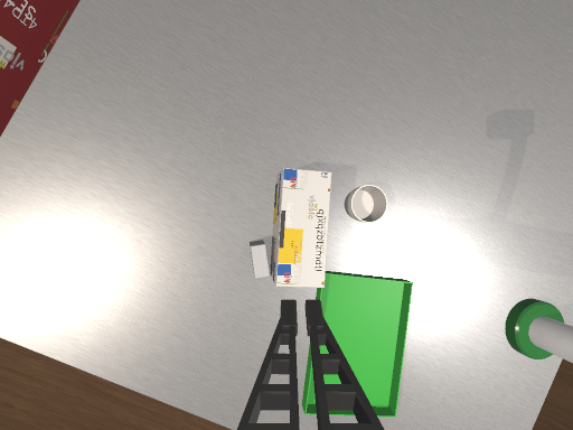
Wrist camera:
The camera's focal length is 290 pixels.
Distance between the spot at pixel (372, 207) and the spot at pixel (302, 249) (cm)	14.6
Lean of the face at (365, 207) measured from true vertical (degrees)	89
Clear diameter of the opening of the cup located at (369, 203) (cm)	4.8
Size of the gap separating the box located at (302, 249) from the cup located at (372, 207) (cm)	4.0
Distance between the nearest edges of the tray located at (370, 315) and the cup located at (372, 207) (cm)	7.5
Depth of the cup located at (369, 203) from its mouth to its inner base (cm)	3.3
